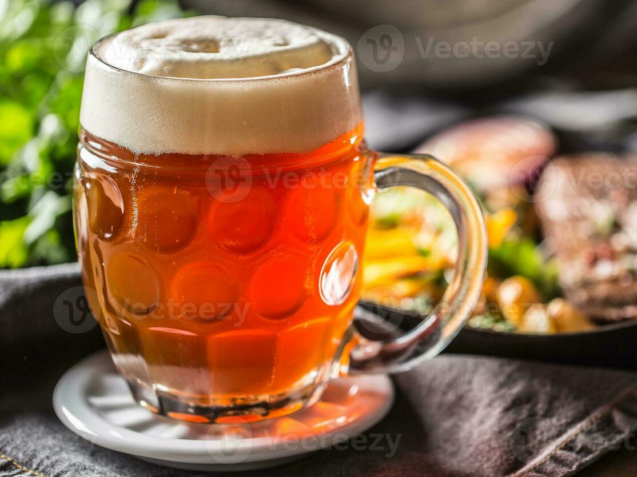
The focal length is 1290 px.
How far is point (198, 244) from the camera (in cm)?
42.2
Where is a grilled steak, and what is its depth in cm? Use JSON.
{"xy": [636, 237], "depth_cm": 60.8}
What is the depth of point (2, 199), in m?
0.561
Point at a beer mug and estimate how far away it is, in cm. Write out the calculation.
Pixel: (242, 219)
Endpoints: (161, 24), (316, 400)
Apparent span = √((316 − 161)² + (400 − 24)²) = 407 px
True span ≈ 13.6 cm
Depth = focal length × true span / apparent span = 1290 × 13.6 / 407 = 43.1 cm
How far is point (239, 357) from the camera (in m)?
0.438
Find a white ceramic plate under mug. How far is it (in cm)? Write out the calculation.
Pixel: (217, 442)
Endpoints: (58, 416), (381, 419)
Apparent span = √((381 − 58)² + (419 − 416)²) = 323 px
True span ≈ 11.1 cm
Depth = focal length × true span / apparent span = 1290 × 11.1 / 323 = 44.3 cm
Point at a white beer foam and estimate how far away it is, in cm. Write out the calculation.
Pixel: (222, 87)
Endpoints: (83, 89), (355, 87)
Apparent span = √((355 − 83)² + (89 − 87)²) = 272 px
True span ≈ 8.9 cm
Depth = focal length × true span / apparent span = 1290 × 8.9 / 272 = 42.2 cm
